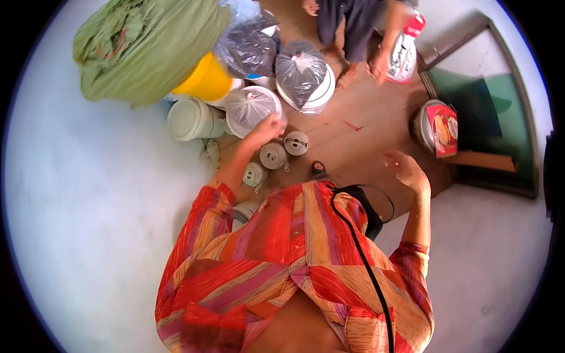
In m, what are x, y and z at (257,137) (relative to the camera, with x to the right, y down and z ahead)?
(-0.062, -0.097, 0.438)

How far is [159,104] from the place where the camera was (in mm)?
966

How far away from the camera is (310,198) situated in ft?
1.381

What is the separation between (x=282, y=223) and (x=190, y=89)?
0.833 metres

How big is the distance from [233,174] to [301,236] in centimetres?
22.8

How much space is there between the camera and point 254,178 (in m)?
1.247

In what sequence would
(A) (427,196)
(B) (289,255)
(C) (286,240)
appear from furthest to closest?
(A) (427,196)
(C) (286,240)
(B) (289,255)

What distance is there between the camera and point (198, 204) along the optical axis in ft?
1.142

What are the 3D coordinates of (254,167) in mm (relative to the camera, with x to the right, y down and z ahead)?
(-194, -68, 1244)

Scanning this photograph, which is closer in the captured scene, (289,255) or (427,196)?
(289,255)

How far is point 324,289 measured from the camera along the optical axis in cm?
17.4

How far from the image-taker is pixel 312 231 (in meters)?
0.280

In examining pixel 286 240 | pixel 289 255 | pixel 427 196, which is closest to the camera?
pixel 289 255

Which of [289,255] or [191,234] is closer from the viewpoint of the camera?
[289,255]

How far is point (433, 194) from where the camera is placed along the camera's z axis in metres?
1.104

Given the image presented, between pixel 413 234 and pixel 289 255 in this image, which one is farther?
pixel 413 234

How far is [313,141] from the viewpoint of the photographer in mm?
1263

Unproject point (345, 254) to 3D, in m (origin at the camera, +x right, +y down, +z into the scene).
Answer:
(0.087, 0.106, 0.221)

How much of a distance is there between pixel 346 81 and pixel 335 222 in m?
1.237

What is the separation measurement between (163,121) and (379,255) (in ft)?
4.671

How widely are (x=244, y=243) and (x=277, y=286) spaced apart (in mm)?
81

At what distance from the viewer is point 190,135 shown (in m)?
1.106

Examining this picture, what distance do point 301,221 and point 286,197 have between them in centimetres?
13.7
